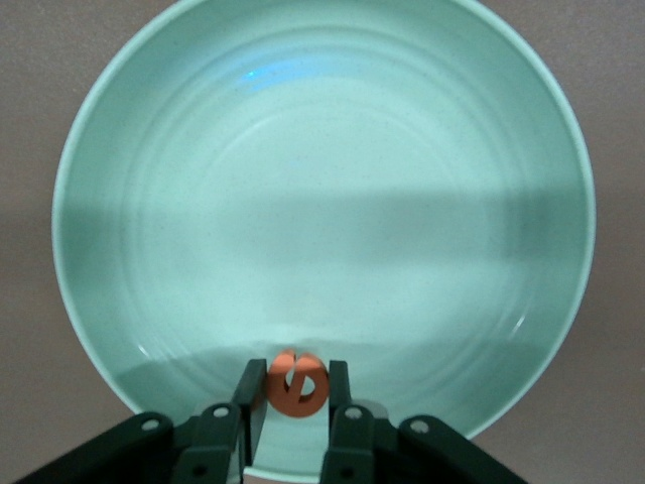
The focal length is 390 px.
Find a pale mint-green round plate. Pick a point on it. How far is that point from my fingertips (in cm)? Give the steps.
Where the fingertips would meet: pixel (299, 385), depth ≈ 16.4 cm
Pale mint-green round plate: pixel (151, 252), depth ≈ 16.0 cm
Ahead = object depth - fingertip depth = 16.0 - 16.4 = -0.4 cm
Right of the fingertips ≈ -6.0 cm
Down from the fingertips ≈ -5.6 cm
Total distance = √(ahead² + right² + down²) = √((-0.4)² + (-6.0)² + (-5.6)²) = 8.2 cm
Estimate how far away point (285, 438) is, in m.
0.17
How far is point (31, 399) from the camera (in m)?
0.18
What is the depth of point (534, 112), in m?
0.14
